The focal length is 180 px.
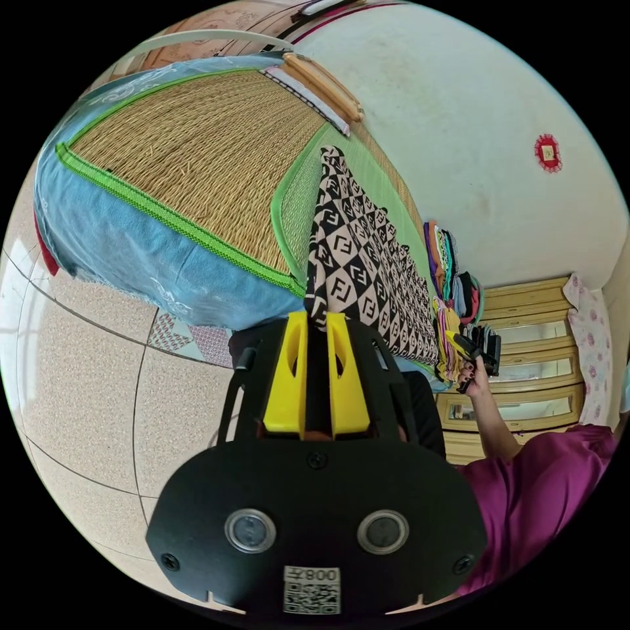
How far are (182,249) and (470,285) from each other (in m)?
2.235

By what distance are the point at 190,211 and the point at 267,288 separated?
0.138 m

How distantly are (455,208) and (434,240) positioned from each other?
0.362 meters

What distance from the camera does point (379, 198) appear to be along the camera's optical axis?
61.1 cm

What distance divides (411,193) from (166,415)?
1998mm

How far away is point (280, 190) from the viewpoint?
9.93 inches

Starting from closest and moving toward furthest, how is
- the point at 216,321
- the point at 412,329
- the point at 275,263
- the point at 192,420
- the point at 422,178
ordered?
the point at 275,263 → the point at 216,321 → the point at 412,329 → the point at 192,420 → the point at 422,178

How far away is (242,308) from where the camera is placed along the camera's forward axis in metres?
0.266

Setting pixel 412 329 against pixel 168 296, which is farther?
pixel 412 329

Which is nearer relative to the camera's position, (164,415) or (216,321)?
(216,321)

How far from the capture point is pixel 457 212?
1.086 metres

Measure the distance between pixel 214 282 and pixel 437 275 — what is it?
1391 mm

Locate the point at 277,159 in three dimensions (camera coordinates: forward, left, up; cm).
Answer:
(25.8, 7.4, 29.8)

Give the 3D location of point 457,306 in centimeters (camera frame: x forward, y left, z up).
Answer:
(159.1, -144.4, 15.8)

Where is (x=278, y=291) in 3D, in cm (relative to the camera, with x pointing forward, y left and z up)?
(25.0, 5.5, 4.2)

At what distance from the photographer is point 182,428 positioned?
599 millimetres

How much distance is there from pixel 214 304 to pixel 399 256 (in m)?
0.568

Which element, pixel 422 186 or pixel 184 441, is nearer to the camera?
pixel 184 441

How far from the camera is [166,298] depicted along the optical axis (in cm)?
27.8

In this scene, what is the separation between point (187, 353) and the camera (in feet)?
2.188

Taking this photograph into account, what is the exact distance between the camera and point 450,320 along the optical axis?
37.71 inches

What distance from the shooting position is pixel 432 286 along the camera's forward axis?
1.185 m

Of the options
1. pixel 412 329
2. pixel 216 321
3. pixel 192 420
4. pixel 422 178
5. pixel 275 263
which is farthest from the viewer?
pixel 422 178
